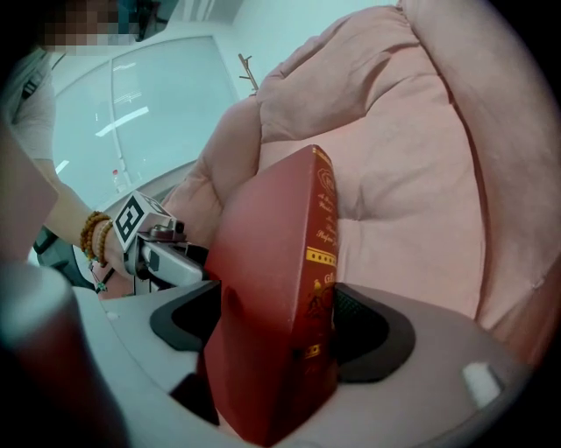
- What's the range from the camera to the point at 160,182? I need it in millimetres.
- Looks like 395 mm.
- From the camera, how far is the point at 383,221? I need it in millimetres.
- Its depth is about 106 mm.
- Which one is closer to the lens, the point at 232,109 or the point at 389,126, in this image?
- Pretty sure it's the point at 389,126.
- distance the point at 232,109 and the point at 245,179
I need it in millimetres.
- Around 231 mm.
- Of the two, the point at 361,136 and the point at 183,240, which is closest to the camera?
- Pretty sure it's the point at 361,136.
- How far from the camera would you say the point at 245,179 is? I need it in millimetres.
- The camera is 282 mm from the point at 245,179.
